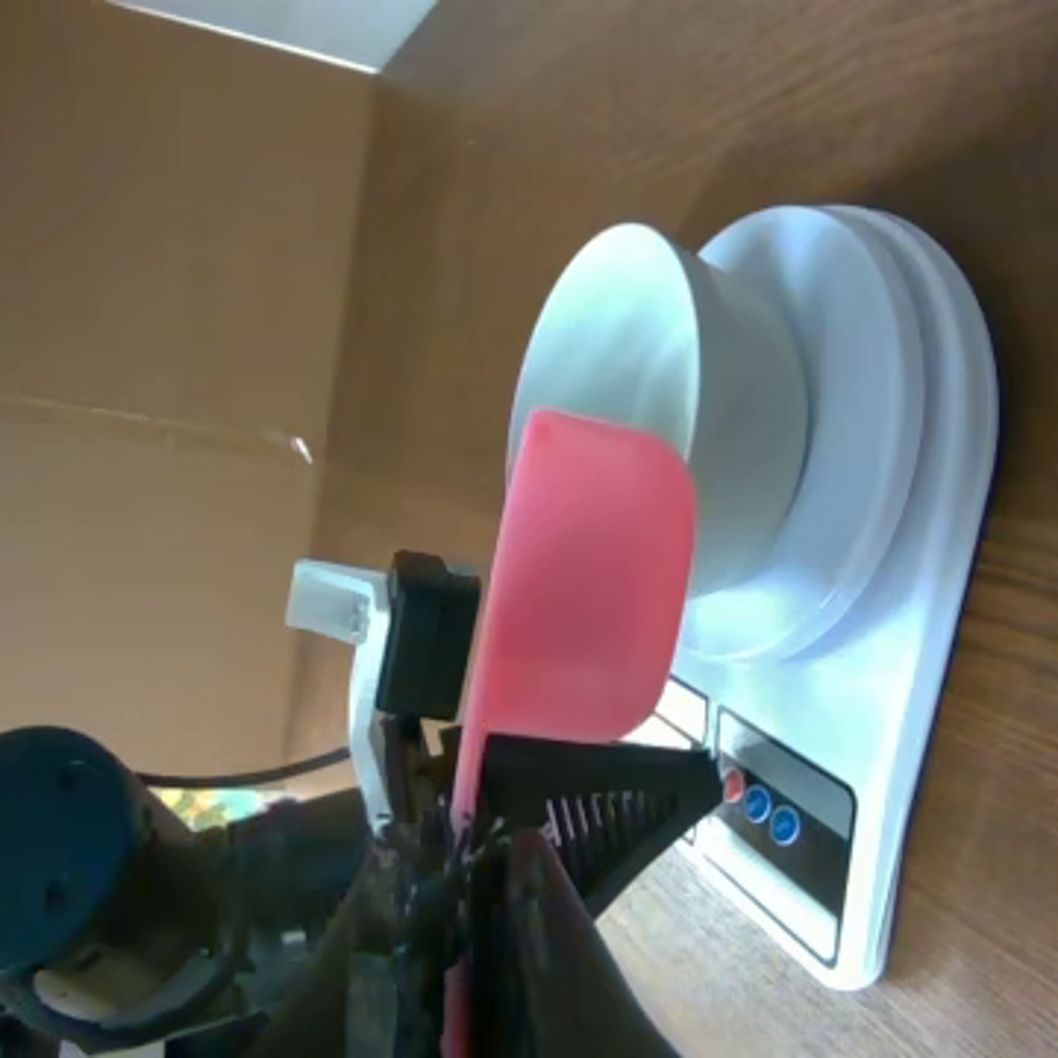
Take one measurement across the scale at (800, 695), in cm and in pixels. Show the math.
Physical size ≈ 21.8 cm
Edge pixels: (790, 954), (861, 211)
Size in the image = √((861 − 790)² + (954 − 211)²) = 746 px
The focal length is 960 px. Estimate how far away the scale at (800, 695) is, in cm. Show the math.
Depth = focal length × physical size ÷ size in the image = 960 × 21.8 ÷ 746 = 28.1 cm
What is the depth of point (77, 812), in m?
0.219
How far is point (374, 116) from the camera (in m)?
1.040
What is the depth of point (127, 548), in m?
1.038
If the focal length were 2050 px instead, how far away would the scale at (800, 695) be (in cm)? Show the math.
Depth = focal length × physical size ÷ size in the image = 2050 × 21.8 ÷ 746 = 59.9 cm
